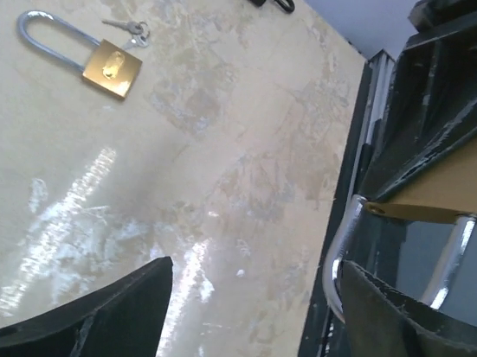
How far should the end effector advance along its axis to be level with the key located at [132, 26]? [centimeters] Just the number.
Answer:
35.8
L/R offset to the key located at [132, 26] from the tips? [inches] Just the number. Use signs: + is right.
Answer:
-6.3
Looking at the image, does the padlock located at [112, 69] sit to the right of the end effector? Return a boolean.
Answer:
False
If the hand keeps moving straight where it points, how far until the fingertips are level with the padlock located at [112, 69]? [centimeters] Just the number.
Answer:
27.8
